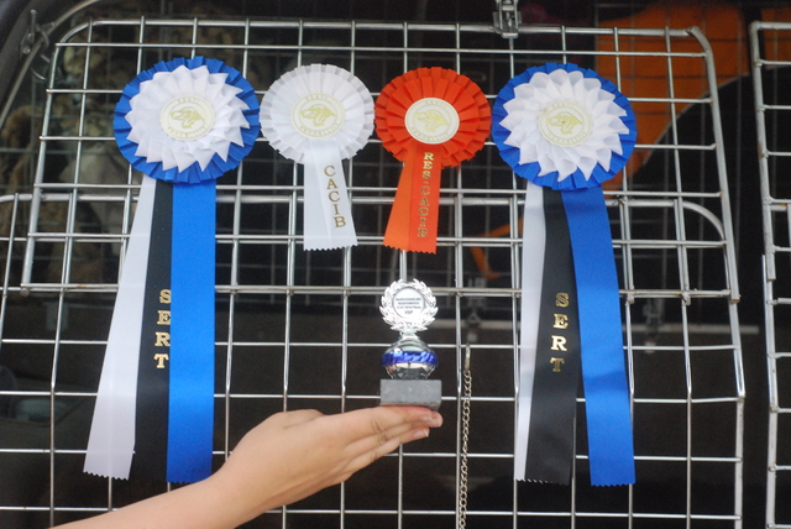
Comparing the blue and white rosette at (184,168) and the white rosette at (320,141), the one that measures more along its longest axis is the blue and white rosette.
Physically, out of the trophy at (409,347) and the red and white rosette at (428,145), the larger is the red and white rosette.
distance from the trophy at (409,347) to the rosette center medallion at (187,118) is roughly 11.1 in
The true length of the white ribbon tail at (121,355), not its pixel size, is 9.7 in.
